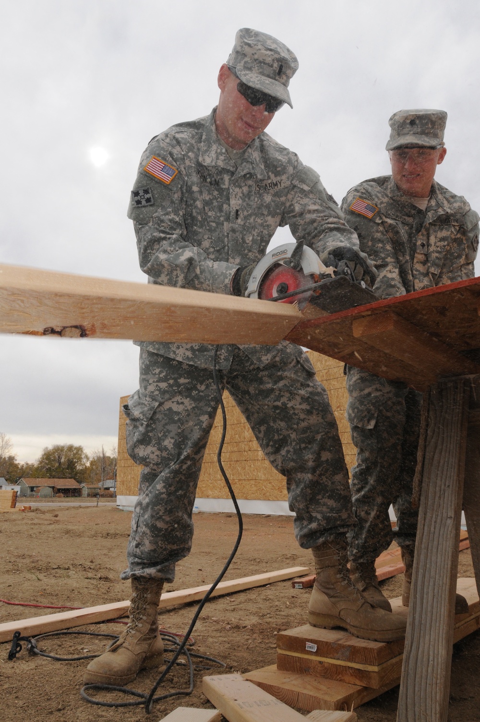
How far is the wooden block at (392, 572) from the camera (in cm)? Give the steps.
Opposite edges: (376, 575), (403, 566)
Physical size ~ 21.8 cm
Size in pixels = sqrt((403 - 376)**2 + (575 - 566)**2) = 28 px
Focal length ~ 510 px
Depth = focal length * physical size / size in pixels = 510 * 21.8 / 28 = 397.1 cm
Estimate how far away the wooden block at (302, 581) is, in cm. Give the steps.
Opposite edges: (291, 584), (315, 579)
Physical size ~ 17.6 cm
Size in pixels = sqrt((315 - 291)**2 + (584 - 579)**2) = 25 px
Depth = focal length * physical size / size in pixels = 510 * 17.6 / 25 = 359.0 cm
